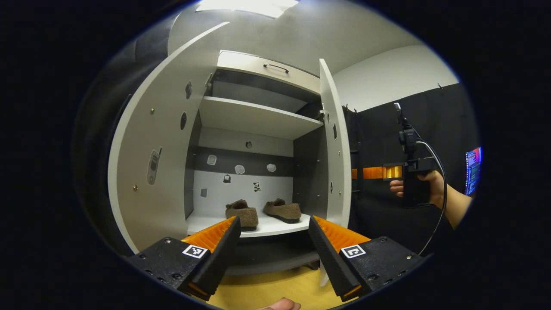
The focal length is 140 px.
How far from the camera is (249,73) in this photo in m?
0.43

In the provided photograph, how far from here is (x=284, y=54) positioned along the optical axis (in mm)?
1164

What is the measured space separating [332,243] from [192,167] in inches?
21.06

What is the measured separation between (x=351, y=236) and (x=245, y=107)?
0.46m

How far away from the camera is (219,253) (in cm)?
7.2

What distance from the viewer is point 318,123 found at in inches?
20.30

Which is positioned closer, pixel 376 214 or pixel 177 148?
pixel 177 148

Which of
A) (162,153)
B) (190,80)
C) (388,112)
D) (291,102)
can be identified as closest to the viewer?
(162,153)

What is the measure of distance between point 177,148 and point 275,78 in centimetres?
45.6

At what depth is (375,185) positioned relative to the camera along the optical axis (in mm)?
785

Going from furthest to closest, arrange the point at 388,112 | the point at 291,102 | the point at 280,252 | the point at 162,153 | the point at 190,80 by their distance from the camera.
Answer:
the point at 388,112 > the point at 291,102 > the point at 280,252 > the point at 190,80 > the point at 162,153

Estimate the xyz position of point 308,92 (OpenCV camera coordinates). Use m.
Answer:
(0.143, -0.322, 0.533)

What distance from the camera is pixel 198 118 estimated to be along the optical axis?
445 millimetres

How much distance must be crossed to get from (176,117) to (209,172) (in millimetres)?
414

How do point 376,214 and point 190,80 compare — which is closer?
point 190,80

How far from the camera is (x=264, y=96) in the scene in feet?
1.91

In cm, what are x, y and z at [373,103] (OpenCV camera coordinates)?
(93.2, -58.4, 96.6)

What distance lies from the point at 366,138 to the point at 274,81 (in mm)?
848

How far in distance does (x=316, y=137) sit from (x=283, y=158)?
0.22 metres

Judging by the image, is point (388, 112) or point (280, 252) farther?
point (388, 112)

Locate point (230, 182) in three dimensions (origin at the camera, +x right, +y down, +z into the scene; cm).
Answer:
(-20.0, 12.8, 58.0)

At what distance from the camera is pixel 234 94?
0.56 metres

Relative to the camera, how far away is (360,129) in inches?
38.18
